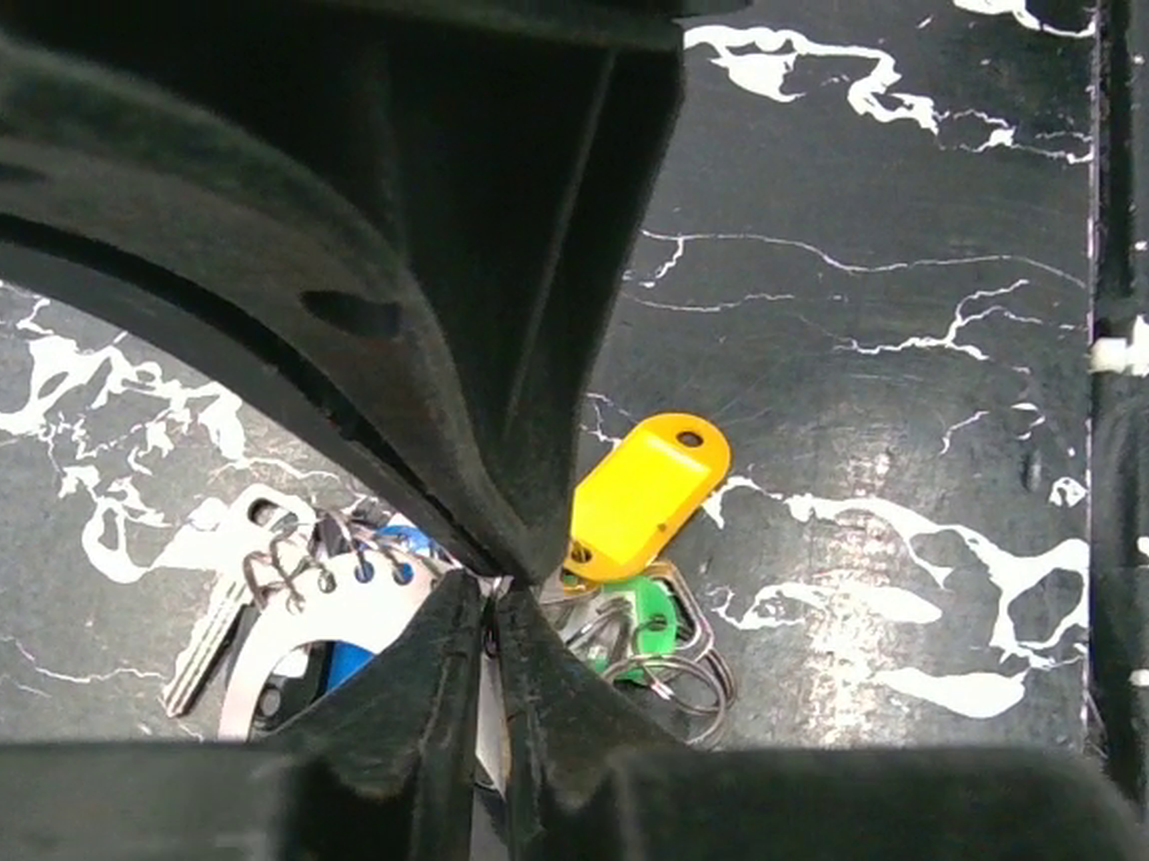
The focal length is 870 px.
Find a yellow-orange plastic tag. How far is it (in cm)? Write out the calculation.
Position in the image: (642, 490)
Opposite edges: (600, 463), (679, 531)
Size in the image = √((679 − 600)² + (531 − 463)²) = 104 px
Physical size ≈ 2.1 cm
Distance from the camera = focal length × physical size ÷ size in the image = 870 × 2.1 ÷ 104 = 17.6 cm
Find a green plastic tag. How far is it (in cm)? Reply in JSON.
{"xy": [648, 610], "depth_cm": 17.1}
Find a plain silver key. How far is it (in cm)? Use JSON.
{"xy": [212, 636], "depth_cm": 18.7}
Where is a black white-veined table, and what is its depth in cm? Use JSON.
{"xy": [868, 240], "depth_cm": 20.0}
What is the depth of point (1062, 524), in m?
0.173
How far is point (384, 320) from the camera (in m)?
0.073
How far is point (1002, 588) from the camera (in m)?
0.171
